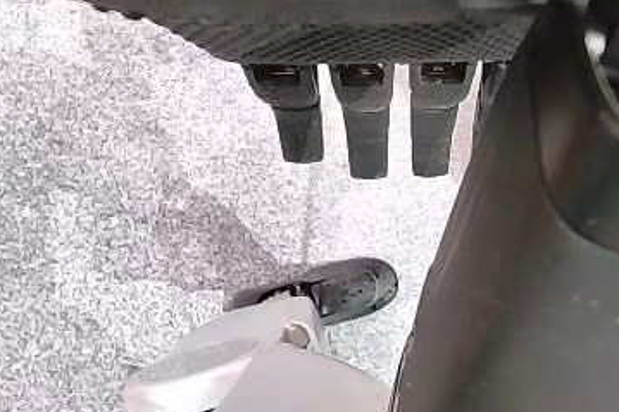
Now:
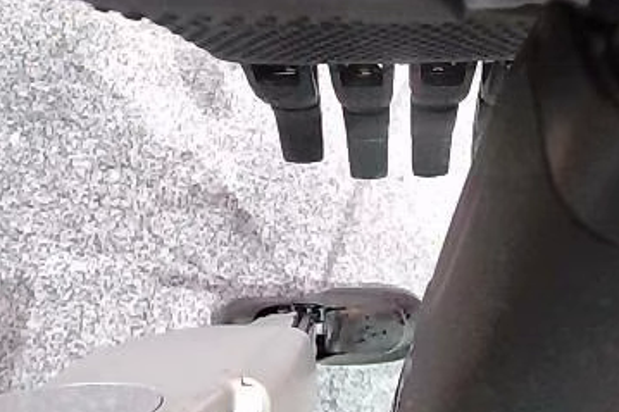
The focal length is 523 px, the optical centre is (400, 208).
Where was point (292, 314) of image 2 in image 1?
[286, 292]
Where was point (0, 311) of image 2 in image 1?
[58, 347]
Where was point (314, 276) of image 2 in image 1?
[295, 260]
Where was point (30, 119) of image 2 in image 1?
[34, 193]
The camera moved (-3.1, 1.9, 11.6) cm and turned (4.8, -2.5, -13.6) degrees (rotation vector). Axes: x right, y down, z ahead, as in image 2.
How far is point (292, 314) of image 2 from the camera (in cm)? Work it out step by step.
Match in image 1: (286, 292)
Lens distortion: small
Corrected for the turn = (286, 292) rotated by (-4.8, 2.5, 13.6) degrees = (286, 309)
Shift in x = 286 - 292 = -6 px, too small to triangulate
Depth ~ 42.4 cm
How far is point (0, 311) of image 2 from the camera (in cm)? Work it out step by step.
Match in image 1: (58, 347)
Lens distortion: small
Corrected for the turn = (58, 347) rotated by (-4.8, 2.5, 13.6) degrees = (56, 308)
Shift in x = 56 - 0 = 56 px
Pixels from centre = 56 - 400 = -344 px
Depth = (focal length * move right - pixels from centre * move ahead) / shift = (523 * (-3.1) - (-344) * 11.6) / 56 = (-1621.3 - (-3990.4)) / 56 = 2369.1 / 56 = 42.3 cm
